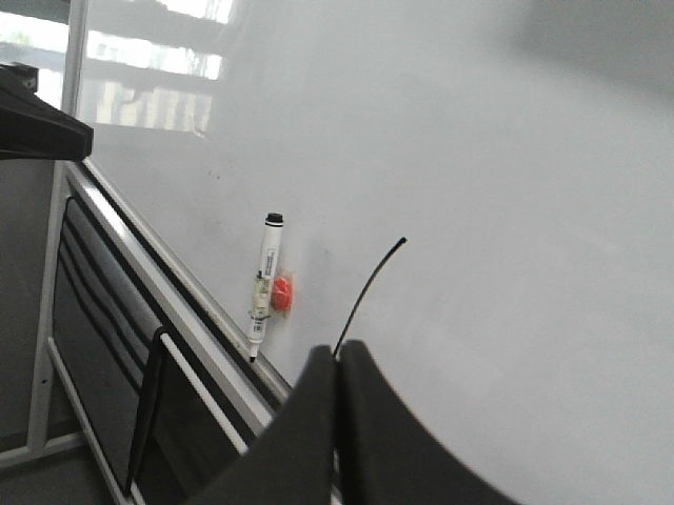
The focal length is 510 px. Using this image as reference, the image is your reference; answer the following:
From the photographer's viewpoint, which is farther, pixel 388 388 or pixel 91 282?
pixel 91 282

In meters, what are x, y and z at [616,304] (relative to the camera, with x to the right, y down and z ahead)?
(0.131, 0.030, 0.248)

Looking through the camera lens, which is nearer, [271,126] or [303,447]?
[303,447]

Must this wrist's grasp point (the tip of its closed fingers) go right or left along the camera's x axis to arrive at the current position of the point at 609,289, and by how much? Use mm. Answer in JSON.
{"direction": "right", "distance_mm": 128}

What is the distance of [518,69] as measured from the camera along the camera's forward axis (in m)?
0.28

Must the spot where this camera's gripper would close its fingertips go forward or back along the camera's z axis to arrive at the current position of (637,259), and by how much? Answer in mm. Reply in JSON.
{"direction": "forward", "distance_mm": 123}

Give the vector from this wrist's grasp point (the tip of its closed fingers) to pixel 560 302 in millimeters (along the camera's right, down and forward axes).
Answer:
(113, 0, 151)

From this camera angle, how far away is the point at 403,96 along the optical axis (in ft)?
1.11

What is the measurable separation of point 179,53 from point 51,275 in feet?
2.10

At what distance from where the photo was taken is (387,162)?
1.149 feet

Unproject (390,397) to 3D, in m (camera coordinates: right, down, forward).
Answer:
(0.008, 0.026, 0.087)

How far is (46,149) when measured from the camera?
12.90 inches

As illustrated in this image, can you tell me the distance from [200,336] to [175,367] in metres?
0.12

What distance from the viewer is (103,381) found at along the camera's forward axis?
2.618 ft

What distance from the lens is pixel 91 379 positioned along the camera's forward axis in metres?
0.84

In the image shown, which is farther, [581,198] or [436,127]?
[436,127]

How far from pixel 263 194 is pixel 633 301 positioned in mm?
307

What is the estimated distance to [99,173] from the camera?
0.77 meters

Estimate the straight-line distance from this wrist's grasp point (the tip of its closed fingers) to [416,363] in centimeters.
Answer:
23.3

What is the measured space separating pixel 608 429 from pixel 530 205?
11.7 cm

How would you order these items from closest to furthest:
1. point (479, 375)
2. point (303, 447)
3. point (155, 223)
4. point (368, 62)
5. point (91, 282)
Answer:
point (303, 447), point (479, 375), point (368, 62), point (155, 223), point (91, 282)

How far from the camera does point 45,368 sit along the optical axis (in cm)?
111.4

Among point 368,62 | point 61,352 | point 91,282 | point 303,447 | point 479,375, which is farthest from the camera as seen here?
point 61,352

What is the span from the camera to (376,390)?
0.09 m

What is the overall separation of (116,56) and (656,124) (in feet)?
2.22

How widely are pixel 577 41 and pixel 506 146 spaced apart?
6.0 centimetres

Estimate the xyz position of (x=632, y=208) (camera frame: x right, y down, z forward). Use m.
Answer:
(0.135, -0.015, 0.241)
